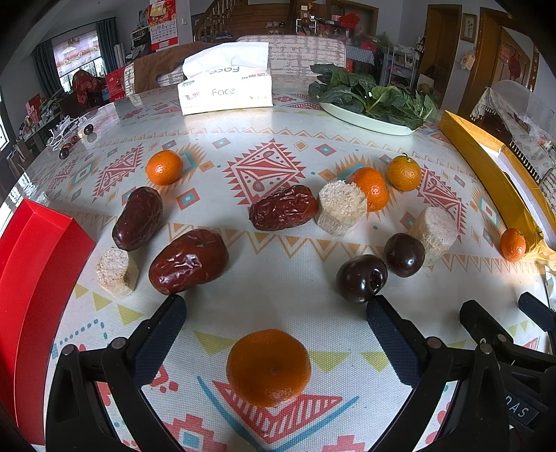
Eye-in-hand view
What's the range from the camera to pixel (385, 192)? In cm, please. Leave out the unit.
13.2

the depth at pixel (264, 362)? In cm, please. Leave out the unit.
6.9

Check which of pixel (234, 142) and pixel (441, 304) is farther from the camera.
pixel (234, 142)

How far off is pixel (397, 102) from whoever took this picture? In cm, please. Leave out the unit.
19.3

Give me the depth of pixel (276, 138). In cm, please. Leave out the unit.
21.3

